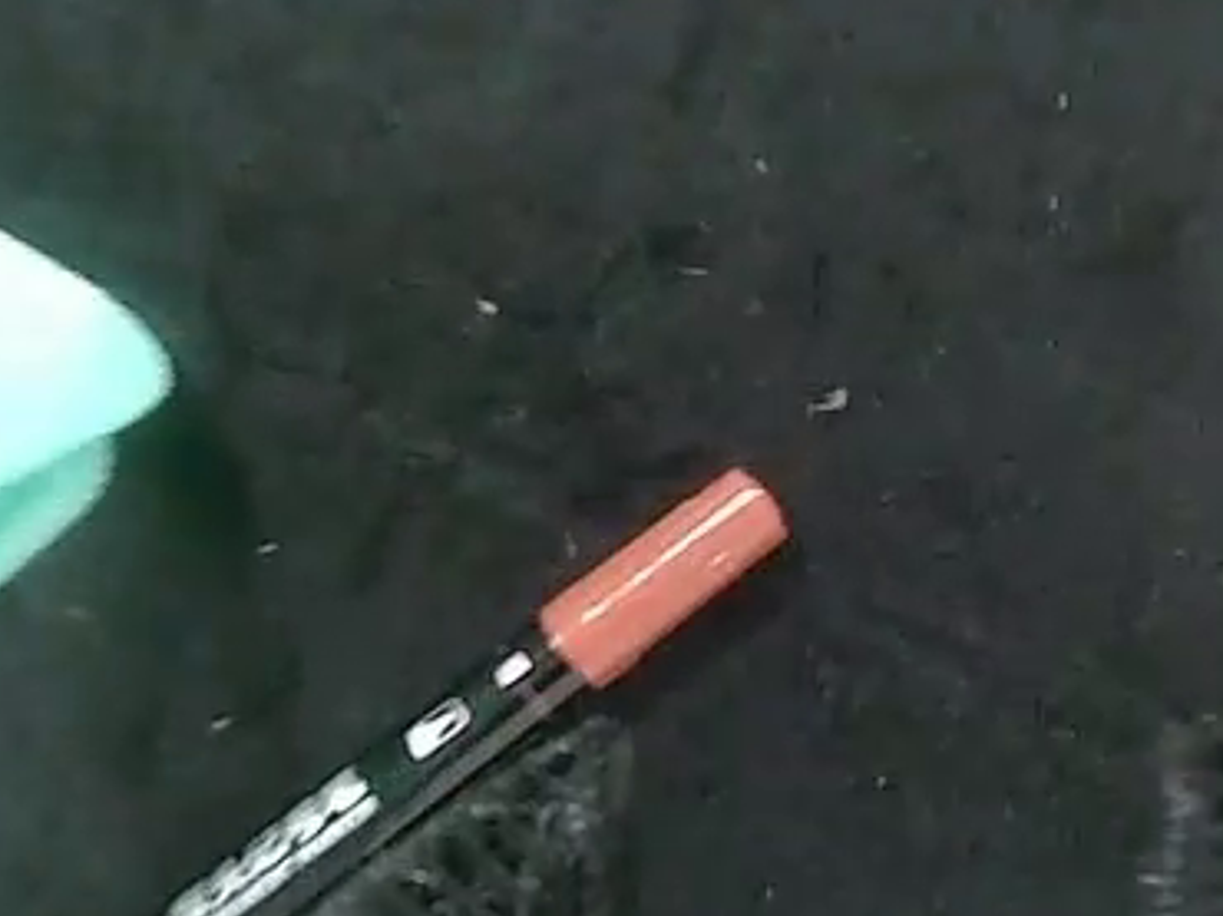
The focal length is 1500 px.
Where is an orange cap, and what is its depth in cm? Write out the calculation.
Pixel: (715, 534)
Opposite edges: (560, 656), (772, 498)
Apparent span = √((772 − 560)² + (656 − 498)²) = 264 px
True span ≈ 2.7 cm
Distance from the camera = focal length × true span / apparent span = 1500 × 2.7 / 264 = 15.3 cm
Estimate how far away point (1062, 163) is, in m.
0.16
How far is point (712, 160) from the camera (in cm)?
15.8
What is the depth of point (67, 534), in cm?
16.3
